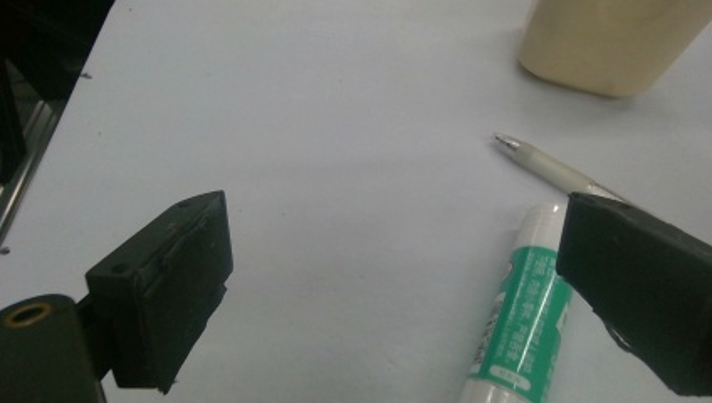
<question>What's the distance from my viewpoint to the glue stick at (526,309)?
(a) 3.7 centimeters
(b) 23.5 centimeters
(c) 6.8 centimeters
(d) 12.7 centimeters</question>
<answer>d</answer>
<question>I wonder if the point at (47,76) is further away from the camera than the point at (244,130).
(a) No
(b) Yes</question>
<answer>b</answer>
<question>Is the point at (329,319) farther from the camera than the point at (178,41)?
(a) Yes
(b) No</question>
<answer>b</answer>
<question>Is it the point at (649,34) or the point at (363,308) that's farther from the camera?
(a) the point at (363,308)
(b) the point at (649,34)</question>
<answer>b</answer>
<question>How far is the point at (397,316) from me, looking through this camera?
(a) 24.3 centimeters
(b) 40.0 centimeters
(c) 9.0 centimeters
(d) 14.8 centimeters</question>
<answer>d</answer>
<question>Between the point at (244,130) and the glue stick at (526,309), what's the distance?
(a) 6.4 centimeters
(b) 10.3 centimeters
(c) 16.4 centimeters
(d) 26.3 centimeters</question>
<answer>c</answer>
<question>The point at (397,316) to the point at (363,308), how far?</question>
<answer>1.4 centimeters</answer>
